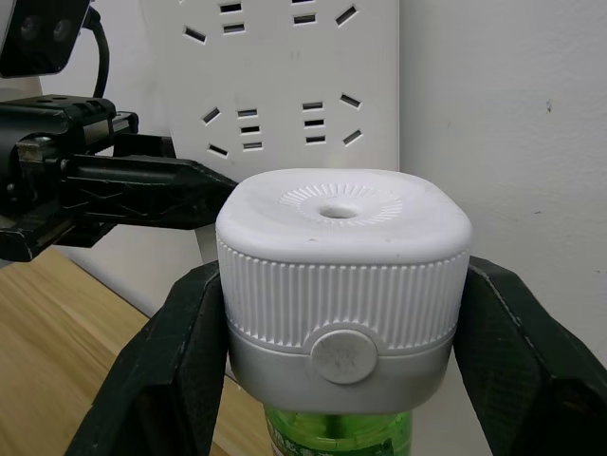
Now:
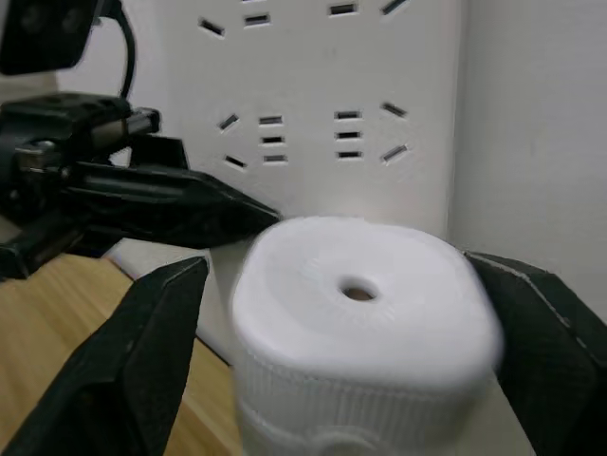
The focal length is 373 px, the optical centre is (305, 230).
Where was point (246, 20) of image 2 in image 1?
[224, 28]
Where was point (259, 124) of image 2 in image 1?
[238, 117]
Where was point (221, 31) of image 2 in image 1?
[203, 38]
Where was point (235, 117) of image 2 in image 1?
[217, 110]
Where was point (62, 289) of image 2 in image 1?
[22, 291]
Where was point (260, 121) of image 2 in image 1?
[238, 113]
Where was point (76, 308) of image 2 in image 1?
[39, 309]
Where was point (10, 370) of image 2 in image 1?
out of view
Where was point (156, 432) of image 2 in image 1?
on the gripper
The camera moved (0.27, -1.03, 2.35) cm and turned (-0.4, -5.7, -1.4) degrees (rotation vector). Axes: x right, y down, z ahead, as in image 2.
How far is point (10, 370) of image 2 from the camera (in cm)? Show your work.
Same point in image 1: out of view, so can't triangulate
Depth ≈ 38.1 cm
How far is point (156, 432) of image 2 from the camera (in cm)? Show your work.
Same point in image 1: it moves with the camera, so can't triangulate
Depth ≈ 6.7 cm
